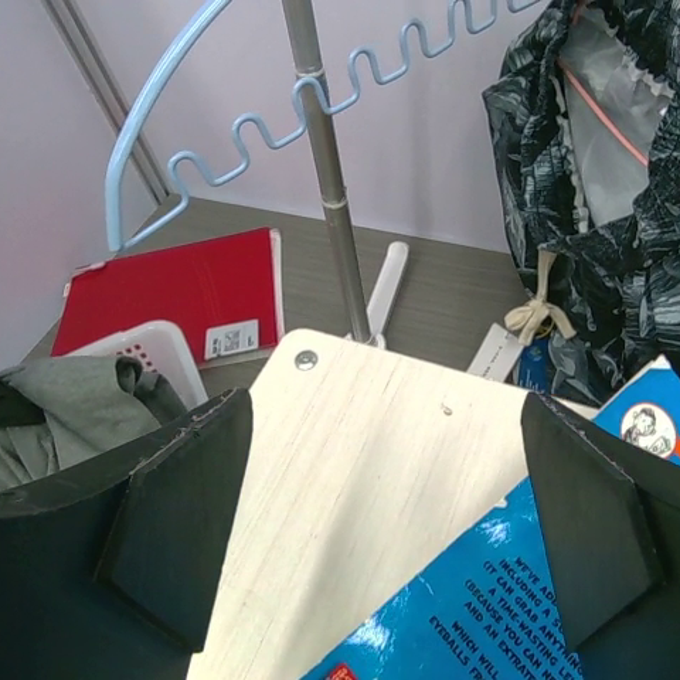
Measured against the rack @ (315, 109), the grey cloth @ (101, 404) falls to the left in the image.
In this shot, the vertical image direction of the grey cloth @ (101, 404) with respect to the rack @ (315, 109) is down.
